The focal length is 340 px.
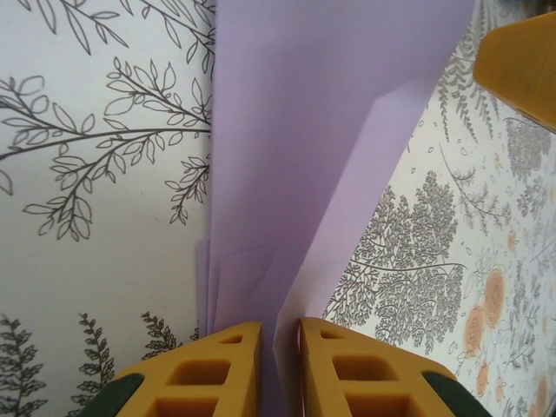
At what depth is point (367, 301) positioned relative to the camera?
0.135m

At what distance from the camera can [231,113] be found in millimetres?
90

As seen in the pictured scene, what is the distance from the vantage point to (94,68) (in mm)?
71

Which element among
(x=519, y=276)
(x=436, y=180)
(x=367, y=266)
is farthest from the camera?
(x=519, y=276)

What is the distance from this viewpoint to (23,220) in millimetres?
63

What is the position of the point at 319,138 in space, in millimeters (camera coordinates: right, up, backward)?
(14, 21, -104)

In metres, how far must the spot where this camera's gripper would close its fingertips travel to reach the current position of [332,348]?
0.024

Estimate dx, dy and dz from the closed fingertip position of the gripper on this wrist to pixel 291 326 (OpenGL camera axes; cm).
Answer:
(0.3, 0.2, -0.3)

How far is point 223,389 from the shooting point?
0.059m

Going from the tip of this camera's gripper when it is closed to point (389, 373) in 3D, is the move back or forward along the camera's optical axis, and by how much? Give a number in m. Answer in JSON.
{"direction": "back", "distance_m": 0.028}

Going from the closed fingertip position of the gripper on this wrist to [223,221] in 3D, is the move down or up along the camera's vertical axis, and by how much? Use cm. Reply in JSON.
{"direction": "up", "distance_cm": 3.2}

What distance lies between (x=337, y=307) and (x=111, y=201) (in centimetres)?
8.5

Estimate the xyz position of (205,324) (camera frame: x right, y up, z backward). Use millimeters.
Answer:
(-18, -30, -88)

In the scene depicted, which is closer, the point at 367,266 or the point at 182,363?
the point at 182,363

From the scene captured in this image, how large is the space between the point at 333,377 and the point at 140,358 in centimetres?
4.4

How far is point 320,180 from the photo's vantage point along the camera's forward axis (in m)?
0.105

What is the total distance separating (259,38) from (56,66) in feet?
0.163

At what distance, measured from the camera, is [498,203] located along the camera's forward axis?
0.240 metres

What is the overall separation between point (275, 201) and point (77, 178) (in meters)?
0.050

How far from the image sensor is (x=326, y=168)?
106 millimetres

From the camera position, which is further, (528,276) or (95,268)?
(528,276)

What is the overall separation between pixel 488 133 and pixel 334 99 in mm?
175

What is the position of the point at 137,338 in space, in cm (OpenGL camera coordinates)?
(-3.1, -2.9, -7.7)

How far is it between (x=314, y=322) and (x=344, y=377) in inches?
0.66

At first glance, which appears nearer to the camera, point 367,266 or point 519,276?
point 367,266

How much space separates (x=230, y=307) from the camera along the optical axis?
9.1 centimetres

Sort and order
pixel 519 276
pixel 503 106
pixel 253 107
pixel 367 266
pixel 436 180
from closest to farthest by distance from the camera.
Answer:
pixel 253 107 → pixel 367 266 → pixel 436 180 → pixel 503 106 → pixel 519 276
